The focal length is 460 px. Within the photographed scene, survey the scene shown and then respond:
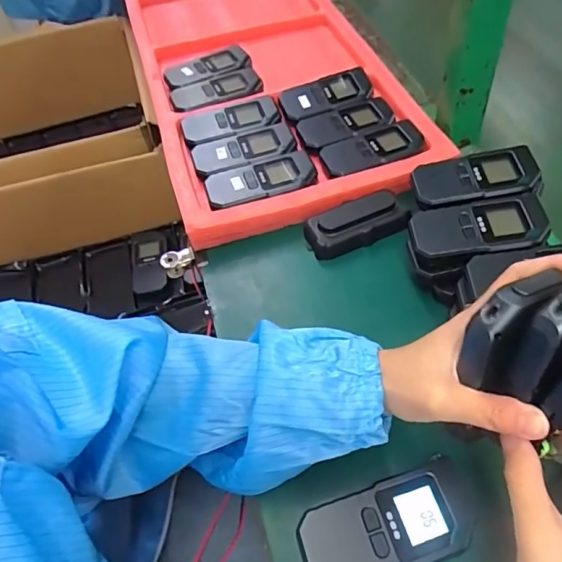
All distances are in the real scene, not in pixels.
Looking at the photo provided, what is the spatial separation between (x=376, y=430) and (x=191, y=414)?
0.135 m

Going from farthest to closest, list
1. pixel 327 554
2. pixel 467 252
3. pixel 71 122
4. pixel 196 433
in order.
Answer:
pixel 71 122 → pixel 467 252 → pixel 196 433 → pixel 327 554

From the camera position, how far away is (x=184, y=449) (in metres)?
0.336

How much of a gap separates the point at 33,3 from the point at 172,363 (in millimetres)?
1597

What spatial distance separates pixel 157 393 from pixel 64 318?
8.2 centimetres

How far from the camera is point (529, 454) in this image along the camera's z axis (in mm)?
234

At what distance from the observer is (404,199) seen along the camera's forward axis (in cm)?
47.4

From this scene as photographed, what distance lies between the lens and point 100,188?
29.72 inches

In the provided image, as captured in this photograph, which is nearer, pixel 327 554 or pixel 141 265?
pixel 327 554

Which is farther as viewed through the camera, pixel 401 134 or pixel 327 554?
pixel 401 134

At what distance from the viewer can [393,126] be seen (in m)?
0.522

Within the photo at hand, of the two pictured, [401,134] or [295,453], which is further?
[401,134]

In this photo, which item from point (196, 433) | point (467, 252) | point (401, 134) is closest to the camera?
point (196, 433)

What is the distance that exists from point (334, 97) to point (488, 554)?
499mm

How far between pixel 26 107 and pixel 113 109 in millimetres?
165

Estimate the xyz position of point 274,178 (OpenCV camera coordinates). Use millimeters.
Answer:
(-4, -106, 493)

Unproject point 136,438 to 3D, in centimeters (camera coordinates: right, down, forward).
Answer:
(-10.8, 12.1, 36.2)

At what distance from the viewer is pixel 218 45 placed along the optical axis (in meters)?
0.699

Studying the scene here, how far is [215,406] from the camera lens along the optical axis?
0.329 metres

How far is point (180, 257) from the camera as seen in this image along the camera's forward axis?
19.59 inches

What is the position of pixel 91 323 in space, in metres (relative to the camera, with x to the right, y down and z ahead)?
(-0.131, 0.031, 0.343)

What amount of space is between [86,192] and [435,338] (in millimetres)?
640

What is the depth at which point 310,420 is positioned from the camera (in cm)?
27.9
